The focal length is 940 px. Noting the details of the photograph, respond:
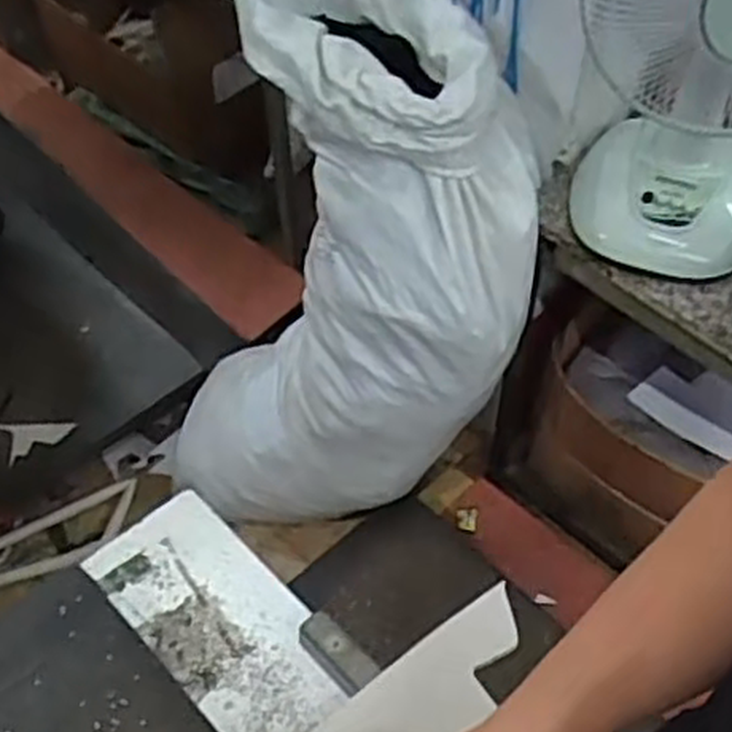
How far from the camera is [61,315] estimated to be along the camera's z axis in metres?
1.912

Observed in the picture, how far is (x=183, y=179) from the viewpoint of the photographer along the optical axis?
225.8 cm

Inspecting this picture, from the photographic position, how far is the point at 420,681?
624 millimetres

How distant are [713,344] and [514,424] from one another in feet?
2.189

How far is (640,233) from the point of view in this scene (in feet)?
4.053

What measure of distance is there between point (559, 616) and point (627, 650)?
1.142 metres

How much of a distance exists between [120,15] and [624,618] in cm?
210.8

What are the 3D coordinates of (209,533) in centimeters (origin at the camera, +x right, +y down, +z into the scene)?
(-12.4, 13.4, 73.0)

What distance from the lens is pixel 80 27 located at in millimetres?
2296

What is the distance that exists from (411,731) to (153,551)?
0.819 ft

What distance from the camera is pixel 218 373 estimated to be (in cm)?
180.0

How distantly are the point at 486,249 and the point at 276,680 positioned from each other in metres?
0.759

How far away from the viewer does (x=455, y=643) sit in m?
0.644

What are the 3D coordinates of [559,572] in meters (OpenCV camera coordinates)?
(0.334, 0.358, 1.589)

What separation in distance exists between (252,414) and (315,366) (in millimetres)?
269

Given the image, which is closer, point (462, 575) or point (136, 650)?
point (136, 650)

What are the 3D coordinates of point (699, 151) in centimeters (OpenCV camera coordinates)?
(43.1, -27.0, 126.5)

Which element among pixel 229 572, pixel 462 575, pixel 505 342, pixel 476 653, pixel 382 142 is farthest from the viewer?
pixel 462 575

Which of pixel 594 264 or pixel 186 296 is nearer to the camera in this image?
pixel 594 264

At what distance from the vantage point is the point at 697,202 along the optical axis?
1226mm

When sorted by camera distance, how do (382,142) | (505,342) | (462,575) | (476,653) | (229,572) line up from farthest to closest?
(462,575), (505,342), (382,142), (229,572), (476,653)

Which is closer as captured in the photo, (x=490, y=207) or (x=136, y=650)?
(x=136, y=650)

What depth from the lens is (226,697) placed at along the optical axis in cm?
64.5
